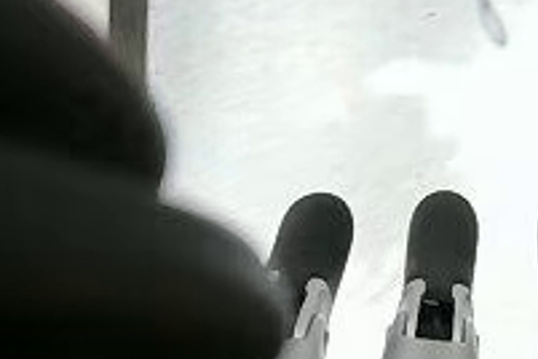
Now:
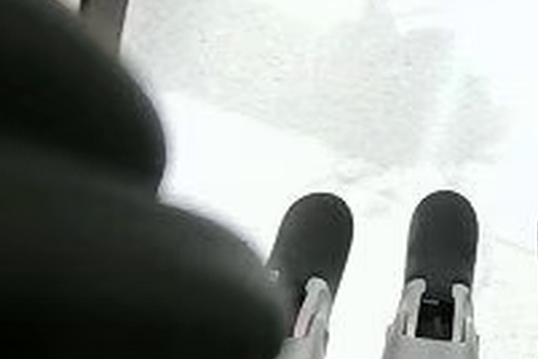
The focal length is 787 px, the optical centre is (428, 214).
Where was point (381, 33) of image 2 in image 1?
[394, 150]
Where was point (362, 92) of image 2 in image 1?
[387, 209]
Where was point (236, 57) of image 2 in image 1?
[258, 201]
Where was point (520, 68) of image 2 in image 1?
[536, 156]
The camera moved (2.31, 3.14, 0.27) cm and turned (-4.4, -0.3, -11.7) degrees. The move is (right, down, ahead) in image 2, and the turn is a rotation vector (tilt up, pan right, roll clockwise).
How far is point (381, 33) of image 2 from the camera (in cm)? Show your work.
Same point in image 1: (394, 150)
Lens distortion: small
Without the rotation = (394, 150) rotated by (4.4, 0.3, 11.7) degrees = (418, 84)
Disparity in y = 84 - 33 = 51 px
Pixels from centre = 84 - 214 = -130 px
Depth = (focal length * move down - pixels from centre * move ahead) / disparity = (787 * 3.14 - (-130) * 0.27) / 51 = (2471.18 - (-35.1)) / 51 = 2506.28 / 51 = 49.1 cm
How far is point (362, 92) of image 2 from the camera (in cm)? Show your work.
Same point in image 1: (387, 209)
Lens distortion: small
Without the rotation = (387, 209) rotated by (4.4, 0.3, 11.7) degrees = (399, 141)
Disparity in y = 141 - 92 = 49 px
Pixels from centre = 141 - 214 = -73 px
Depth = (focal length * move down - pixels from centre * move ahead) / disparity = (787 * 3.14 - (-73) * 0.27) / 49 = (2471.18 - (-19.71)) / 49 = 2490.89 / 49 = 50.8 cm
